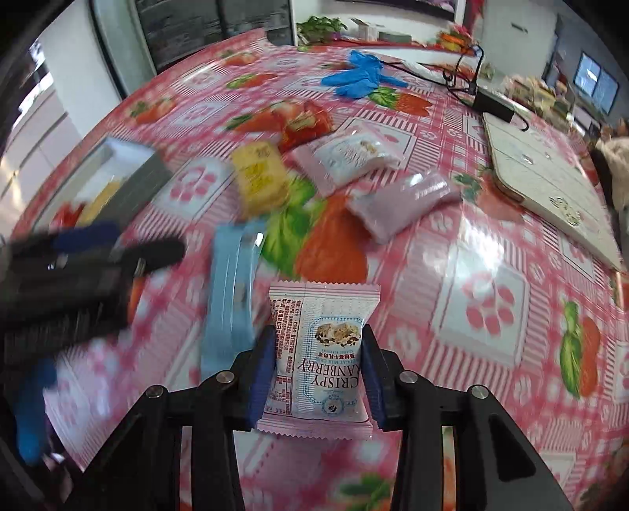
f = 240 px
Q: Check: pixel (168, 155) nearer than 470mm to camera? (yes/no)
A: Yes
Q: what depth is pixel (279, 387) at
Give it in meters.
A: Roughly 0.098m
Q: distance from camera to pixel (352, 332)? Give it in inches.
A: Roughly 4.1in
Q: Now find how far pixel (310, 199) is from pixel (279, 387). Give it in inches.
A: Roughly 4.9in
